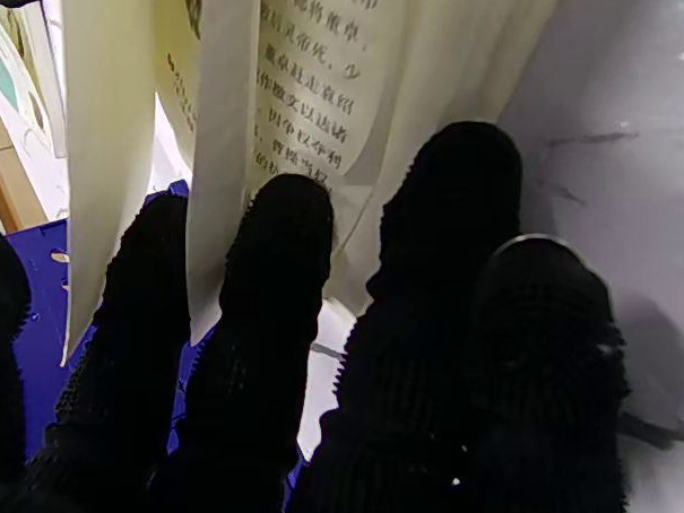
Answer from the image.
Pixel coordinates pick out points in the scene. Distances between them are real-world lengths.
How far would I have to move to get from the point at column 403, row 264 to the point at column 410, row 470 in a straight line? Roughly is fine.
0.03 m.

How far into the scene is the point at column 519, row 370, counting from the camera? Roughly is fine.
0.08 m.

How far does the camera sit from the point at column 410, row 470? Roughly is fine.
0.08 m.

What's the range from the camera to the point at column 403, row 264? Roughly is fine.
0.09 m.

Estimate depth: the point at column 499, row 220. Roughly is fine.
0.10 m.

